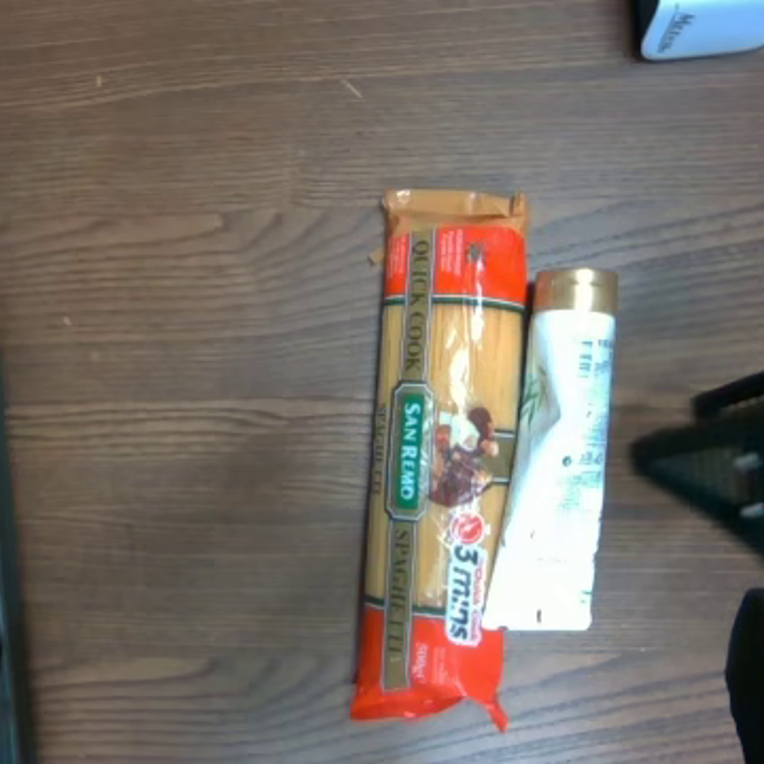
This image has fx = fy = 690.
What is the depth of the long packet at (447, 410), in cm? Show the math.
Actual span ≈ 31.0 cm
Opposite edges: (429, 714), (460, 193)
Apparent span = √((460 - 429)² + (714 - 193)²) = 522 px
Distance = focal length × actual span / apparent span = 690 × 31.0 / 522 = 41.0 cm
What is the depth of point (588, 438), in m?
0.389
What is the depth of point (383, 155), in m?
0.452
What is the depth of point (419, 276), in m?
0.414
